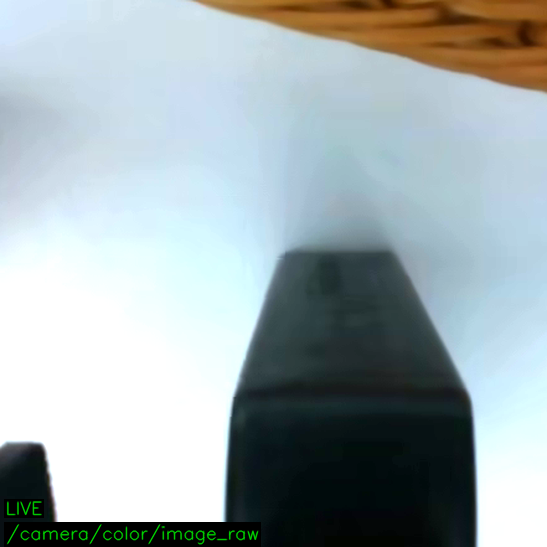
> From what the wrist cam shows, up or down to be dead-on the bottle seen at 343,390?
up
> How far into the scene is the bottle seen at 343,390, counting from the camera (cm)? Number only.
10.2
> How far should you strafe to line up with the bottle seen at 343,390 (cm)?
left 0.2
